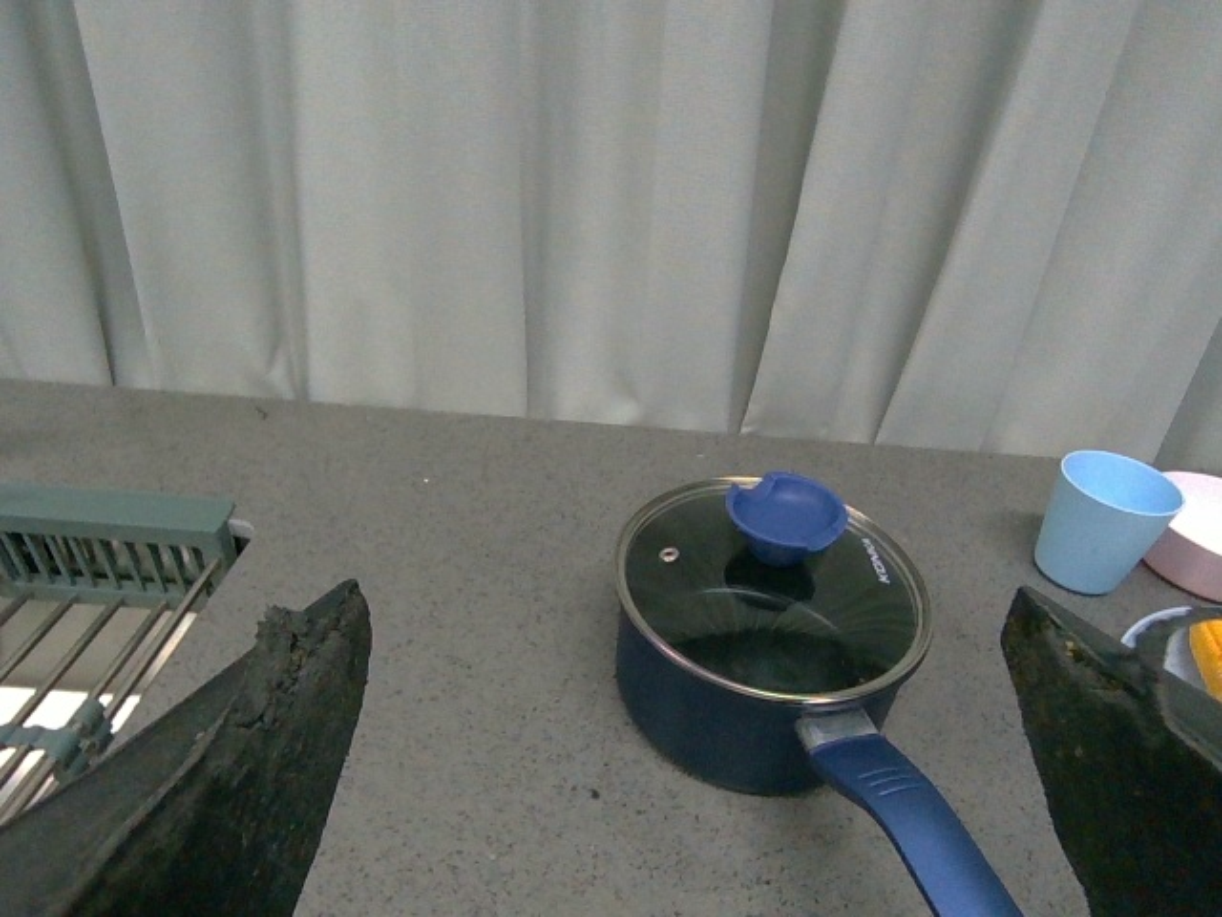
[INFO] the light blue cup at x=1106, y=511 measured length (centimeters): 10.4
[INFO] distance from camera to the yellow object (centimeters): 47.9
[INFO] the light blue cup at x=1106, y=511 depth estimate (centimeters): 51.0
